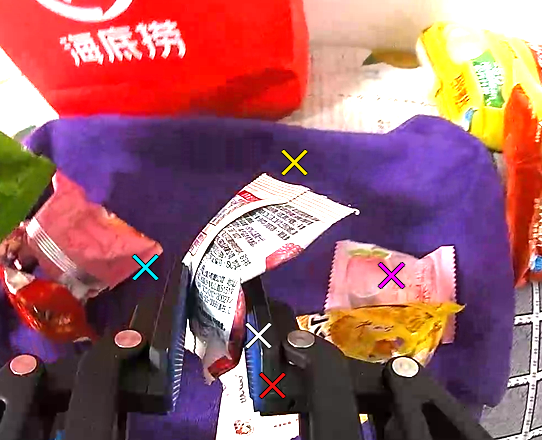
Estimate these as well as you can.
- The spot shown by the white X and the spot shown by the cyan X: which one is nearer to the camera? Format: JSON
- {"value": "spot shown by the white X"}
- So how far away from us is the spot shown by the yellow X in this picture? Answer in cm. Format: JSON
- {"value_cm": 20.9}
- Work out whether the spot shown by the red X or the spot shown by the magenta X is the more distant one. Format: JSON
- {"value": "spot shown by the magenta X"}
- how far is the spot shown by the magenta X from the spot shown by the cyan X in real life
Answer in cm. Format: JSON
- {"value_cm": 14.8}
